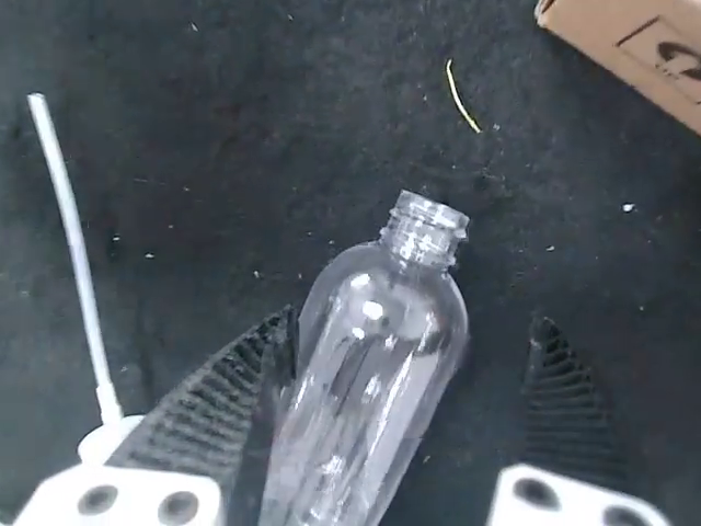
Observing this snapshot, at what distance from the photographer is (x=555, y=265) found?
5.41 inches

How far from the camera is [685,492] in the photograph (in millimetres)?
141

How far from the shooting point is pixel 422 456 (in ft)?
0.51

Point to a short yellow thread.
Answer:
(457, 98)

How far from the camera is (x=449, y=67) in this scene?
0.440 feet

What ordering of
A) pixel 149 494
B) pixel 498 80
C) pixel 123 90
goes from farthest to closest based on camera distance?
pixel 123 90
pixel 498 80
pixel 149 494

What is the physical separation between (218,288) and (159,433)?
0.07 m

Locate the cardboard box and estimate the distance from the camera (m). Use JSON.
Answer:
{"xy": [630, 49], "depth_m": 0.109}

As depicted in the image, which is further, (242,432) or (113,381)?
(113,381)

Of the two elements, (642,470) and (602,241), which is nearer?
(642,470)

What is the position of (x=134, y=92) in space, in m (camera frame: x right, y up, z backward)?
(-0.064, 0.050, -0.153)

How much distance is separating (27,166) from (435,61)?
0.437 ft

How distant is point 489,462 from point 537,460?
0.238ft

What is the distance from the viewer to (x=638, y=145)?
12.9cm

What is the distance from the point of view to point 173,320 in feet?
0.54

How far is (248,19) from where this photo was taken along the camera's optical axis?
0.468 ft

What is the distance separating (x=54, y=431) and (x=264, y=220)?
0.371 feet

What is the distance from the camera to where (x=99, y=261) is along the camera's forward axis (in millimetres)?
165

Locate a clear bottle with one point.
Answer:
(367, 374)

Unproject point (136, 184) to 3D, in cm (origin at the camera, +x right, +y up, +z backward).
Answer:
(-6.6, 2.3, -15.8)
